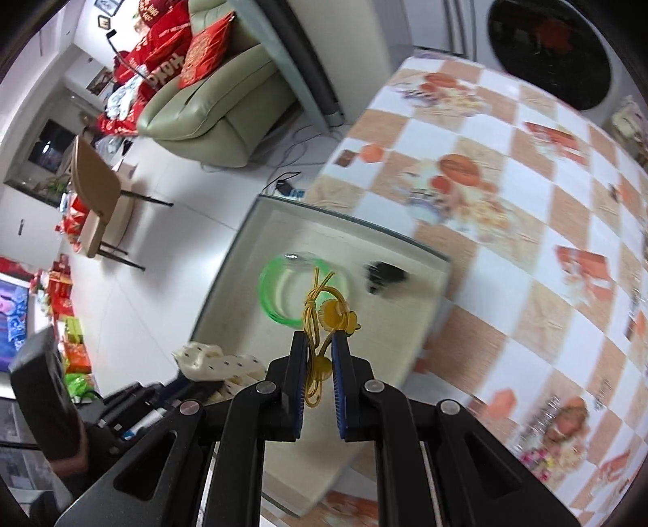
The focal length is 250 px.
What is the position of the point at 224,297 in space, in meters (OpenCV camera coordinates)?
(-0.110, 0.025, 0.280)

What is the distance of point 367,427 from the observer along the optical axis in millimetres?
61

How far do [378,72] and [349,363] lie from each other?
93.9 centimetres

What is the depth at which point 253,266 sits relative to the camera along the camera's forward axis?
0.288m

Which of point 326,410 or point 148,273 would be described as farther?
point 148,273

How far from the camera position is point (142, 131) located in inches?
39.57

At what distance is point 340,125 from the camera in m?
1.012

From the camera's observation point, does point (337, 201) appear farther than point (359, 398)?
Yes

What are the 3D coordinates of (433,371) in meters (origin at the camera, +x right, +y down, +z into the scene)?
(0.105, 0.086, 0.199)

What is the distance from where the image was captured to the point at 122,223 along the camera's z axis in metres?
1.565

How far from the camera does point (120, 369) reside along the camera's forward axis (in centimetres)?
126.7

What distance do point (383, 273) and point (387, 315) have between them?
1.61 inches

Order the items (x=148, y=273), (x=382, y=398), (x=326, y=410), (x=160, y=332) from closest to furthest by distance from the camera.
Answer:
(x=382, y=398)
(x=326, y=410)
(x=160, y=332)
(x=148, y=273)

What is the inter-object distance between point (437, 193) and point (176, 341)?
1.282 m

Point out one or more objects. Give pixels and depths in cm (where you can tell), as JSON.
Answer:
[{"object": "green bangle", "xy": [280, 300]}, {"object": "scrunchie", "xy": [219, 363], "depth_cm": 17.7}]

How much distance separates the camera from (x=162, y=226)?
1.360 metres

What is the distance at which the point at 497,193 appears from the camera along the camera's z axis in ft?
0.679

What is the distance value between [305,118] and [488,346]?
4.261ft
